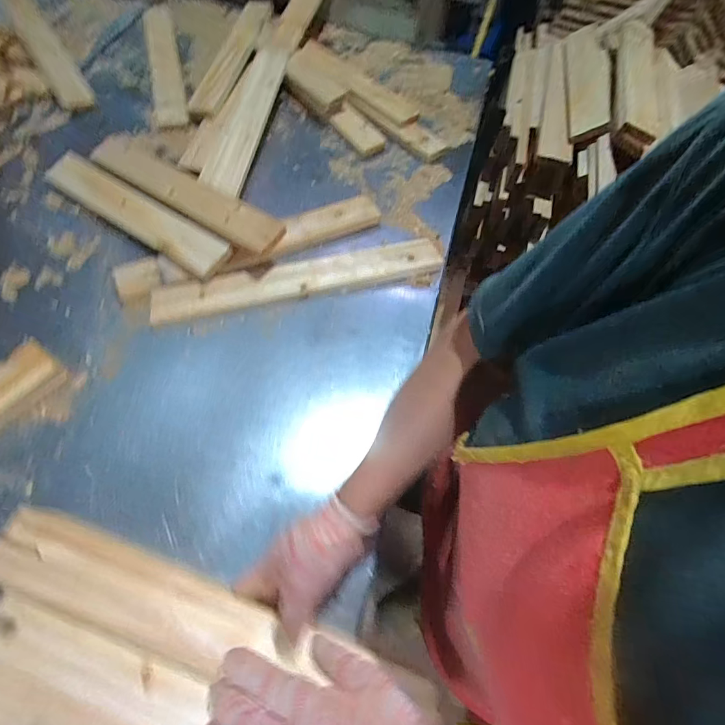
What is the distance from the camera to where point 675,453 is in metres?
0.170

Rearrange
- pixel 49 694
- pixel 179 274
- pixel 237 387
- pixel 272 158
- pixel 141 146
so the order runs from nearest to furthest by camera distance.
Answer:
pixel 49 694, pixel 237 387, pixel 179 274, pixel 141 146, pixel 272 158

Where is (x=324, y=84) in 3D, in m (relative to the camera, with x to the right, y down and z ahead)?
(-0.104, -0.719, 1.060)

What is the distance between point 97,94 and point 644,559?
1351mm

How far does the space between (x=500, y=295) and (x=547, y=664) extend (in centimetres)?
23.7

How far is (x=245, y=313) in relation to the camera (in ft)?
2.286

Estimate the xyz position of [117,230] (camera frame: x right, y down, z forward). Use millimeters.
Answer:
(-474, -253, 752)

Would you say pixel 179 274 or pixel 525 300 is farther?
pixel 179 274

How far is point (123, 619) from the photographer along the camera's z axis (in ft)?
1.307

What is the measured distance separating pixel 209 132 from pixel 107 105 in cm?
28.1

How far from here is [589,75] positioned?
3.631 ft

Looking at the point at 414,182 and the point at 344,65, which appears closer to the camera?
the point at 414,182

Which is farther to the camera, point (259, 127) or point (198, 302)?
point (259, 127)

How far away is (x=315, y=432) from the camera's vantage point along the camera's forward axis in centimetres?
60.7

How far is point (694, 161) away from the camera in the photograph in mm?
192

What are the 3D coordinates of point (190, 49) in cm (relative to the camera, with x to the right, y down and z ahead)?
(-60.6, -109.3, 140.4)

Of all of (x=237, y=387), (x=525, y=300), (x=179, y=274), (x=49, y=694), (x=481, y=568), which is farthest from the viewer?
(x=179, y=274)

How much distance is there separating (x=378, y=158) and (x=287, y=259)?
1.366 feet

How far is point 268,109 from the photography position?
0.956m

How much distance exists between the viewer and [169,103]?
99.5 cm

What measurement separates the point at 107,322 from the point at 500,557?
2.248 feet

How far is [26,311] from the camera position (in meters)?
0.655

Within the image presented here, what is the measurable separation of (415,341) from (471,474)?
45.1 cm
